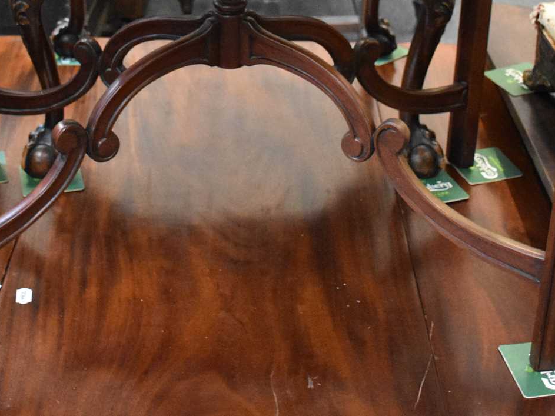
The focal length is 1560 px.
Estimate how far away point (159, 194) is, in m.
1.717
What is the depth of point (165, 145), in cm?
182.8
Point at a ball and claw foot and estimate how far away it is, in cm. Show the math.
Location: (38, 152)
Endpoints: (35, 179), (42, 125)
Apparent size = √((42 − 35)² + (179 − 125)²) = 54 px
True size ≈ 5.9 cm
Depth = focal length × true size ÷ apparent size = 1560 × 5.9 ÷ 54 = 170.4 cm
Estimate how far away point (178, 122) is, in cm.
188.3
